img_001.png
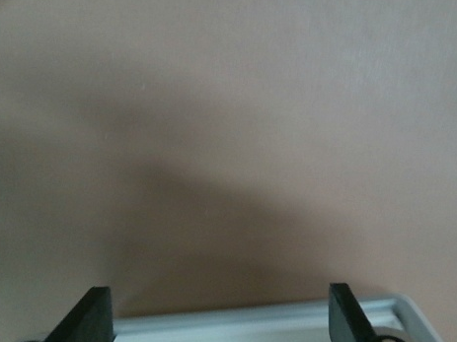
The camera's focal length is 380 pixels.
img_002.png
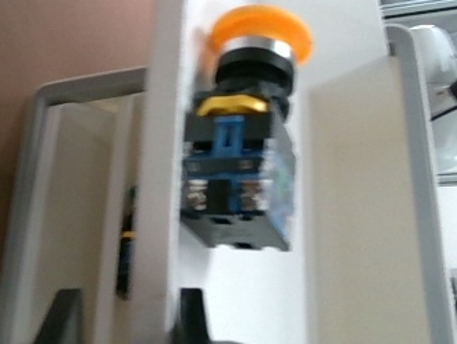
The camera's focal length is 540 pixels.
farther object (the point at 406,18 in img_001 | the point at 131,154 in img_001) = the point at 131,154 in img_001
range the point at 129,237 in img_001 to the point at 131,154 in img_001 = 8 centimeters
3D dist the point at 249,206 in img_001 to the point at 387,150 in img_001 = 12 centimeters
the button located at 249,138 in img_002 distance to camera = 17 centimeters
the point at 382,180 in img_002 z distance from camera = 34 centimeters
